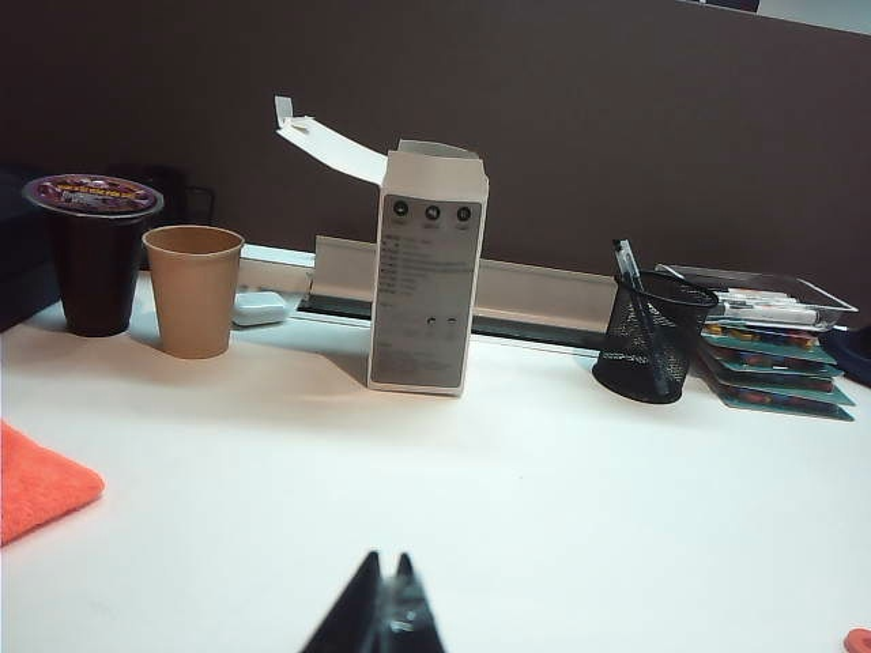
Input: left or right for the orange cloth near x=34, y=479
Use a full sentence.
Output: With respect to the fingers, the orange cloth near x=34, y=479 is located on the left.
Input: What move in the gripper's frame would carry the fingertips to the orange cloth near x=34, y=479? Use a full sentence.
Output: Measured from the fingertips in gripper coordinates, the orange cloth near x=34, y=479 lies 22.0 cm left, 15.9 cm down and 19.1 cm forward.
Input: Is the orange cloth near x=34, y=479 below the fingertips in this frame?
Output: No.
